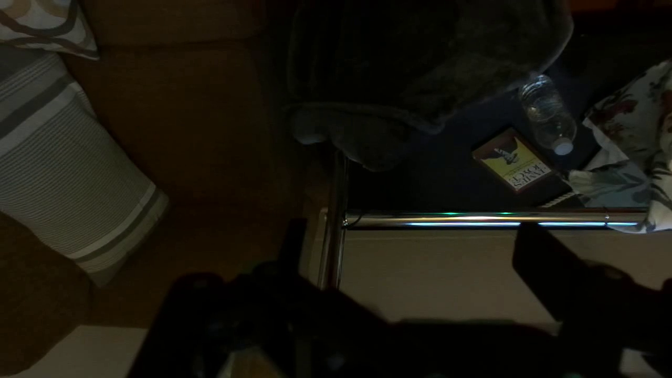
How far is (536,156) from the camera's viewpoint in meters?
0.64

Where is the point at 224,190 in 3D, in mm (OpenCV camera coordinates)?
(-289, -1, 974)

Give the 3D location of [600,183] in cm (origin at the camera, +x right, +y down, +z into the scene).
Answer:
(35.4, -1.0, 52.2)

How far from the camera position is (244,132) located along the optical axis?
0.83 metres

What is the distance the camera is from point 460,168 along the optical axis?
0.68 meters

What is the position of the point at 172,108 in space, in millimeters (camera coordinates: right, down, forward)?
(-341, -169, 789)

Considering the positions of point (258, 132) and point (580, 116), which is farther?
point (258, 132)

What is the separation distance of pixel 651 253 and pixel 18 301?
188.3 cm

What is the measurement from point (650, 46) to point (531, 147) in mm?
194

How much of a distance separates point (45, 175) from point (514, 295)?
1409mm

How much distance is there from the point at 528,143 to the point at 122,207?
90.3 cm

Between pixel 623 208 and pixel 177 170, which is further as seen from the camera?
pixel 177 170

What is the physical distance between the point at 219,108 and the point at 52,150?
33.2 cm

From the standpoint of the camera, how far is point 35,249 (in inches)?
34.11

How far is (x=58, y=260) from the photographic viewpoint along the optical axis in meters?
0.93

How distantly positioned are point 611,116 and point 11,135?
95.7 centimetres

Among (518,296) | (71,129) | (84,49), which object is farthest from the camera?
(518,296)

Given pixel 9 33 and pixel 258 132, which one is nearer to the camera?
pixel 9 33

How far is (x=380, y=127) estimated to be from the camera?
1.457ft

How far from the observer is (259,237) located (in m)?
1.04

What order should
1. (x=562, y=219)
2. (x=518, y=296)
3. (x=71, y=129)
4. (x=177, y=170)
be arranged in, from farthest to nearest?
(x=518, y=296), (x=177, y=170), (x=71, y=129), (x=562, y=219)

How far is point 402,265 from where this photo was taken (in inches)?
58.61

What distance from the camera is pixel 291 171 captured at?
98.2 cm
